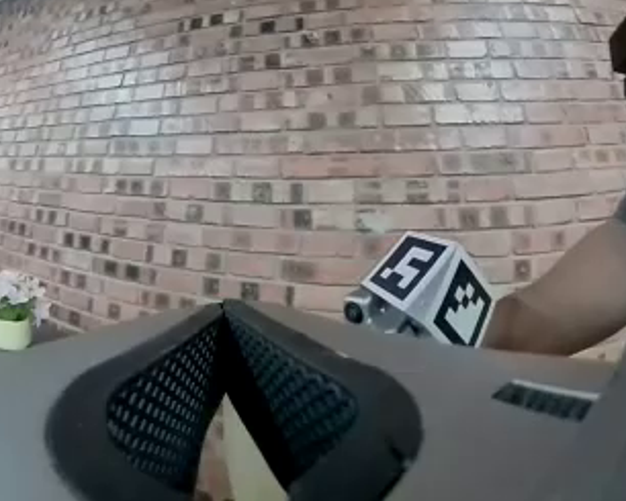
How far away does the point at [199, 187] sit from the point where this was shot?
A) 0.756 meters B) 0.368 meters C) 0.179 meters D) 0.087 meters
A)
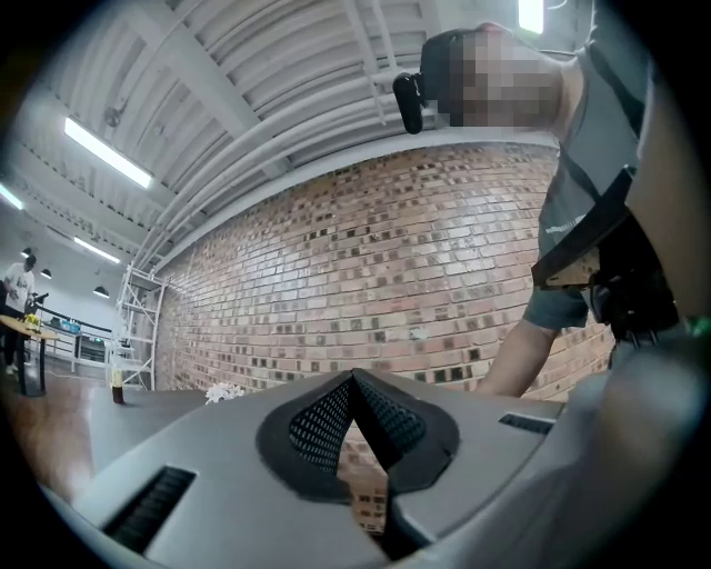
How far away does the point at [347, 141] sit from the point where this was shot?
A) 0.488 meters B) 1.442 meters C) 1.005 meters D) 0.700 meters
B)
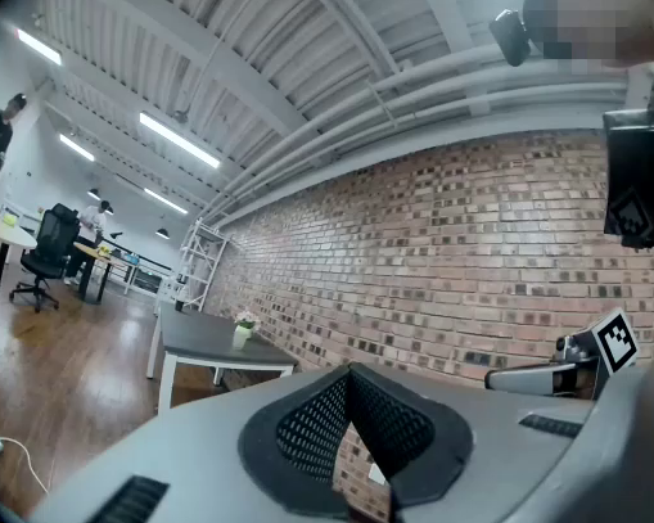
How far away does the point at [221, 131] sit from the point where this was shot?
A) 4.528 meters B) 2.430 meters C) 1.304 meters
B)
